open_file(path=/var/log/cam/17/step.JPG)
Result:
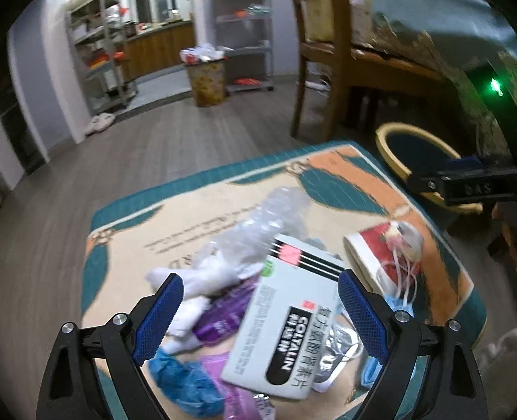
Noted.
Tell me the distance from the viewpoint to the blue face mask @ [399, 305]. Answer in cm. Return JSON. {"result_cm": 14.6}
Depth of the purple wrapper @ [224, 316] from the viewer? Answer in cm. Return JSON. {"result_cm": 16.2}
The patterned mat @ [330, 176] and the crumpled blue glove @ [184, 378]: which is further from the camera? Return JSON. {"result": "patterned mat"}
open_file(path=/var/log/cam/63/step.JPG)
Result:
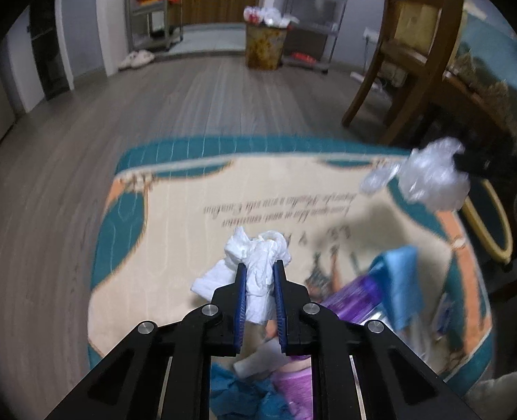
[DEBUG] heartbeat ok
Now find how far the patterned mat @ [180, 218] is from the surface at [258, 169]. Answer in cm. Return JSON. {"result_cm": 10.1}
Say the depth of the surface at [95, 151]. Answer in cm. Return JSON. {"result_cm": 56.2}
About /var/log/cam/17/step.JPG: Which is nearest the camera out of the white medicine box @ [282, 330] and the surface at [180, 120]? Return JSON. {"result": "white medicine box @ [282, 330]"}
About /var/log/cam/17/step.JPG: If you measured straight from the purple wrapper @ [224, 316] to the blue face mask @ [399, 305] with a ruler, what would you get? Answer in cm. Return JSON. {"result_cm": 15.8}
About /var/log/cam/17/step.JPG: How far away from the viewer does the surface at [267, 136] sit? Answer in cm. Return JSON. {"result_cm": 85.2}
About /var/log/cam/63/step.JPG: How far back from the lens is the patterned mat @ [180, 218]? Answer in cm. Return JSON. {"result_cm": 19.2}
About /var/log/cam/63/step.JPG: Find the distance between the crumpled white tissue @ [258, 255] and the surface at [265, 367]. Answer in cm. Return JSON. {"result_cm": 8.2}
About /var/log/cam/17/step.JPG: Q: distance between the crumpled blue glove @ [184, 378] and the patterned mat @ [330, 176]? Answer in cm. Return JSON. {"result_cm": 31.8}
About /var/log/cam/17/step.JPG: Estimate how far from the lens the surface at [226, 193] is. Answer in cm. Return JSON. {"result_cm": 29.6}
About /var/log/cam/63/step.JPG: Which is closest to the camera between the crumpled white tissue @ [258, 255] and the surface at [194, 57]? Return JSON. {"result": "crumpled white tissue @ [258, 255]"}
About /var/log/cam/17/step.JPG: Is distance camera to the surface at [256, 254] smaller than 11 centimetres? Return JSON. {"result": false}
